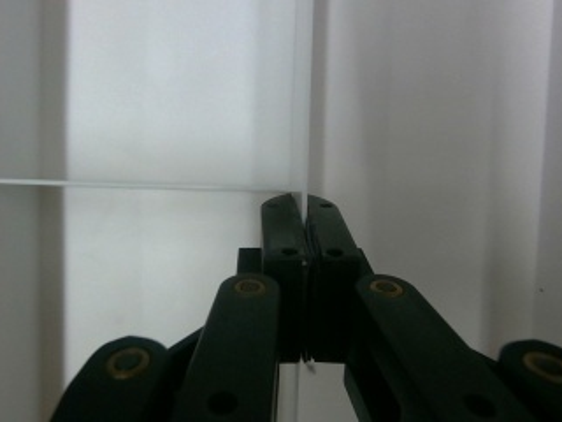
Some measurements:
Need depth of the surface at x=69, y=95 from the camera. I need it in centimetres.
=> Approx. 17.8 cm.
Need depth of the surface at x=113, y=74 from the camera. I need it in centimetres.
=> Approx. 17.9 cm.
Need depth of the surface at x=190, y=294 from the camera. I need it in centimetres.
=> Approx. 18.5 cm.
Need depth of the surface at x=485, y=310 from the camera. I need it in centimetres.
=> Approx. 19.7 cm.
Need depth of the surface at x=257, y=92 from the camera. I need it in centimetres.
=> Approx. 18.3 cm.
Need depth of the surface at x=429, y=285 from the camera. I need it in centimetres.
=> Approx. 19.4 cm.
